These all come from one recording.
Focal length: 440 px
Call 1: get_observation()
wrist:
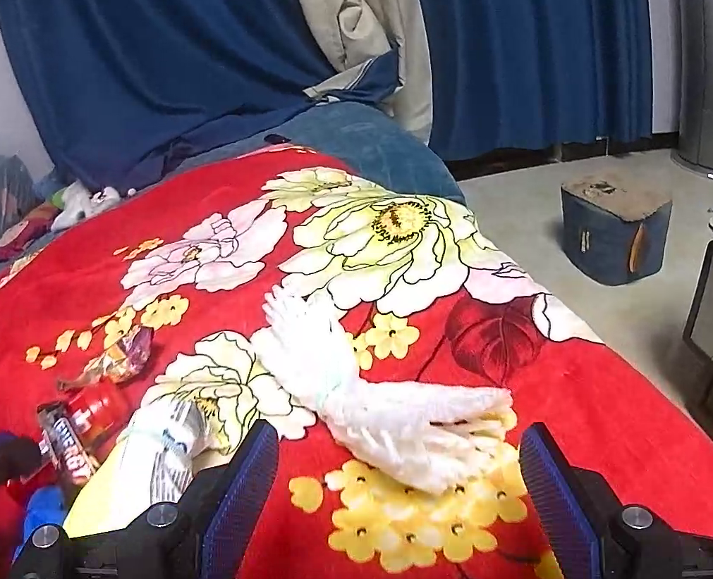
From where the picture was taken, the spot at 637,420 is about 0.14 metres away.
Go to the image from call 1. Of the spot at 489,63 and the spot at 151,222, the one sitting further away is the spot at 489,63.
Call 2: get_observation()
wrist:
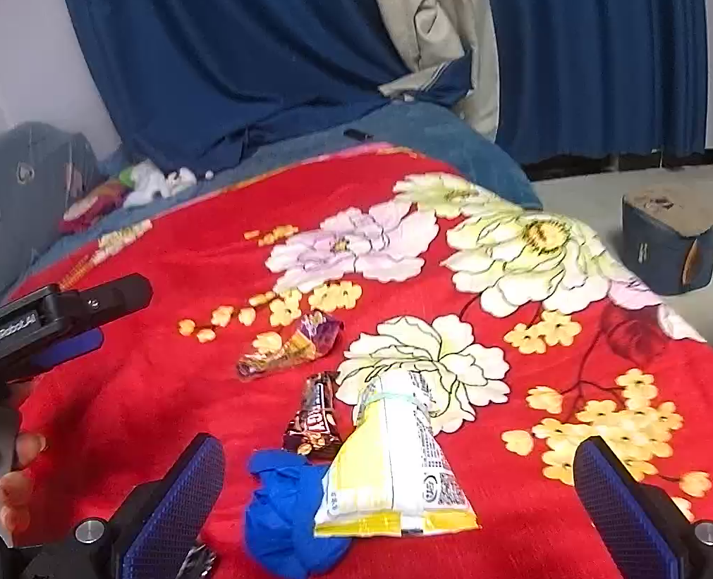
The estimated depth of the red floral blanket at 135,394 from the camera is 0.29 metres.
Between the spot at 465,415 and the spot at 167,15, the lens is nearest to the spot at 465,415.
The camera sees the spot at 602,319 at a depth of 0.25 metres.
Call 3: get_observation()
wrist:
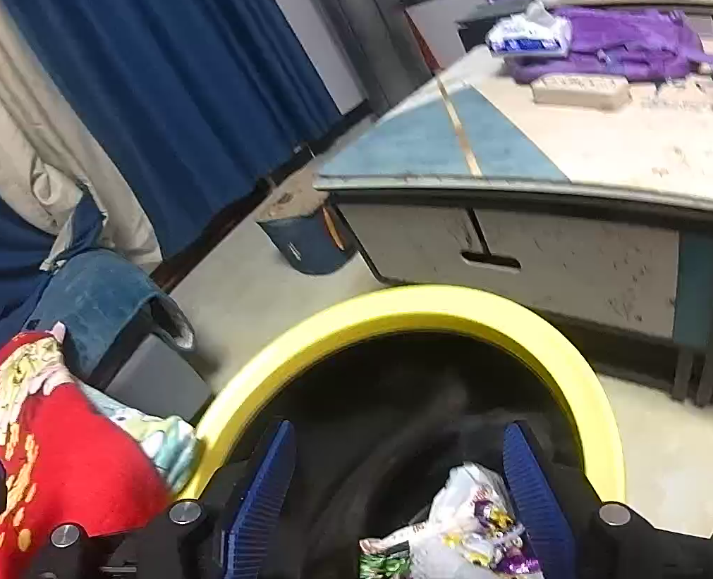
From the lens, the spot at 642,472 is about 0.51 metres away.
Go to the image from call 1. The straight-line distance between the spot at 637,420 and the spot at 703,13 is 2.17 metres.
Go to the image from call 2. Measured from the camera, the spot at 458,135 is 1.01 metres away.
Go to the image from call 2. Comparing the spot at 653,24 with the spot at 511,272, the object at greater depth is the spot at 653,24.
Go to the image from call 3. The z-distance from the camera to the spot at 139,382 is 0.97 metres.
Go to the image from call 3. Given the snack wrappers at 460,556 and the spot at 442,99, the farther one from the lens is the spot at 442,99.
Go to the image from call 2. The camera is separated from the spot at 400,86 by 1.43 metres.
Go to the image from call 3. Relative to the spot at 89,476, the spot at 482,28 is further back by 1.23 metres.
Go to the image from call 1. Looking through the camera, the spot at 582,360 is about 0.17 metres away.
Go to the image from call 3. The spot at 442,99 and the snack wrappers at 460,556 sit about 0.80 metres from each other.
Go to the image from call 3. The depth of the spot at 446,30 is 1.98 metres.
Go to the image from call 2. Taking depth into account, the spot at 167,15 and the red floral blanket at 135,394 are 1.56 metres apart.
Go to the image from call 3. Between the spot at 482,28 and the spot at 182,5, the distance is 1.32 metres.
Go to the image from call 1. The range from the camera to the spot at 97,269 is 0.41 metres.
